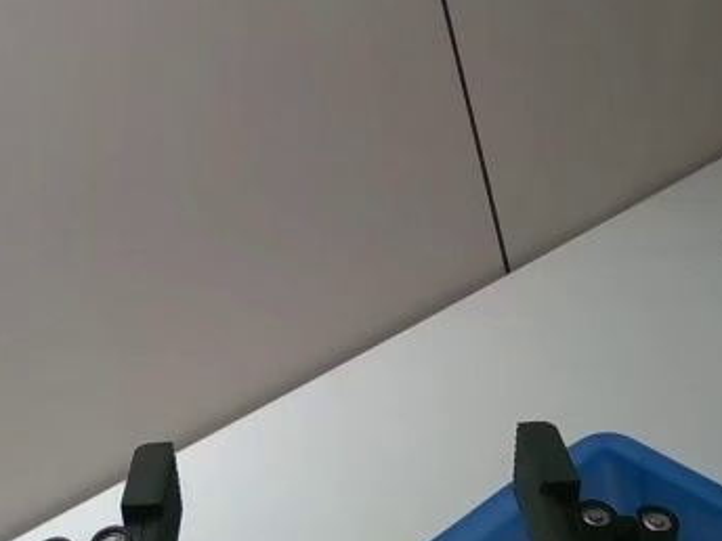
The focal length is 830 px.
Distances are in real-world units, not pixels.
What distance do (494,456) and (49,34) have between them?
347 mm

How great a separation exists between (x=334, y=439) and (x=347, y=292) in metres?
0.11

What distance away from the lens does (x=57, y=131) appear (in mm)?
464

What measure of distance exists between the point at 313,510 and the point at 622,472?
0.609 ft

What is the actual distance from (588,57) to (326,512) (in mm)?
404

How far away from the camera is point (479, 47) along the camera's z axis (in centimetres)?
60.2

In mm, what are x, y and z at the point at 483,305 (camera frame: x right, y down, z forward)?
(90, 24, 630)

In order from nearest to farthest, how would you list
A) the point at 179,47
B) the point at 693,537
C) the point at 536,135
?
the point at 693,537, the point at 179,47, the point at 536,135

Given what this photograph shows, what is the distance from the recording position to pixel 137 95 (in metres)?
0.48

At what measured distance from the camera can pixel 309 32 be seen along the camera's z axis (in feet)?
1.75

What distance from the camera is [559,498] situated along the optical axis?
0.17 m

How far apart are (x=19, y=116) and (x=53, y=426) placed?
19.1 centimetres

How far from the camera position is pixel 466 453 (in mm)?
488

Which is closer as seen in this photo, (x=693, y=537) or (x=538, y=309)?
(x=693, y=537)

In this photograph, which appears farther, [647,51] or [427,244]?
[647,51]

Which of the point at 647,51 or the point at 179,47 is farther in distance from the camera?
the point at 647,51

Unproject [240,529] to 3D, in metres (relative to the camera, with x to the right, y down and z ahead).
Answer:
(-0.068, 0.143, 0.473)

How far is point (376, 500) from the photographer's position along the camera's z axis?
471 millimetres

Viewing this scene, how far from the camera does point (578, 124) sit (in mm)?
665

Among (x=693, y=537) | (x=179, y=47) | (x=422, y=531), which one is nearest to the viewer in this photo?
(x=693, y=537)

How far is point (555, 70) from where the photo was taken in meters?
0.64

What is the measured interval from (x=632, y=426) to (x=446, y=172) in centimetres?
22.7

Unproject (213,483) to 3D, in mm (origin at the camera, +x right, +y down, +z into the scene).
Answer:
(-91, 128, 513)
